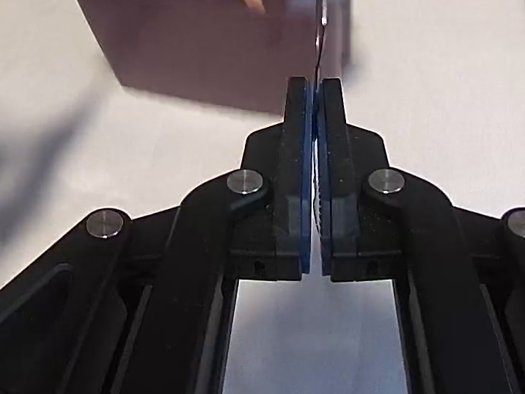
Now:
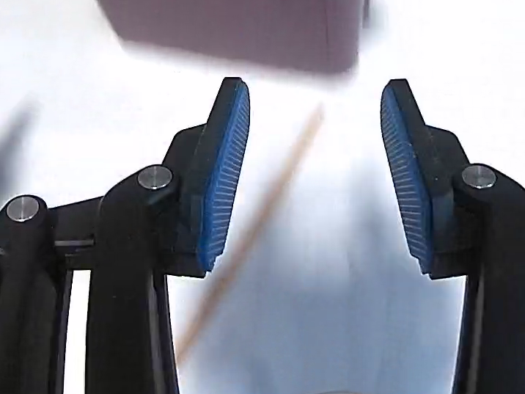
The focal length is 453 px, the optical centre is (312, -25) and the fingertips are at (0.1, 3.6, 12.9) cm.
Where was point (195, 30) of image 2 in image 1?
[191, 77]
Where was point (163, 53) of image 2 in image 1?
[161, 99]
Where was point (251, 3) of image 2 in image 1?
[242, 50]
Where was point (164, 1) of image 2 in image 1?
[163, 48]
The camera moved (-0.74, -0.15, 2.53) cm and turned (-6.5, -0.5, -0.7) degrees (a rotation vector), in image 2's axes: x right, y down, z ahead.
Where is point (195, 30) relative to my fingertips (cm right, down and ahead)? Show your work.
Match in image 1: (191, 77)
Lens distortion: small
Without the rotation = (191, 77) rotated by (6.5, 0.5, 0.7) degrees = (197, 23)
Shift in y = 23 - 30 = -7 px, too small to triangulate
Estimated depth ≈ 26.6 cm
Right of the camera ≈ -7.1 cm
Down from the camera ≈ 3.3 cm
Offset = (right, down, depth) - fingertips = (-7.1, 3.3, 26.6) - (0.1, 3.6, 12.9) = (-7.2, -0.3, 13.7) cm
Between the fingers? no
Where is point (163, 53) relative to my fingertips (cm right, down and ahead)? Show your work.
Match in image 1: (161, 99)
Lens distortion: too large to triangulate
Estimated depth ≈ 29.5 cm
Right of the camera ≈ -10.2 cm
Down from the camera ≈ 5.3 cm
Offset = (right, down, depth) - fingertips = (-10.2, 5.3, 29.5) - (0.1, 3.6, 12.9) = (-10.3, 1.7, 16.6) cm
Between the fingers? no
